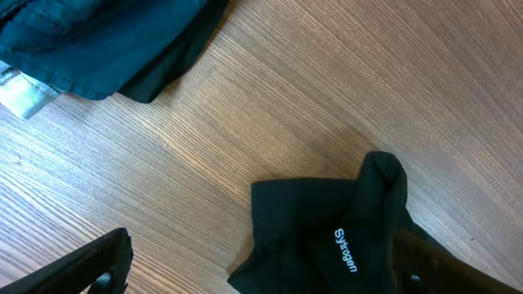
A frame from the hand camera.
How far do the fingertips need to slide left or right to match up with the cloth at column 328, row 220? No need to be exact.
8 centimetres right
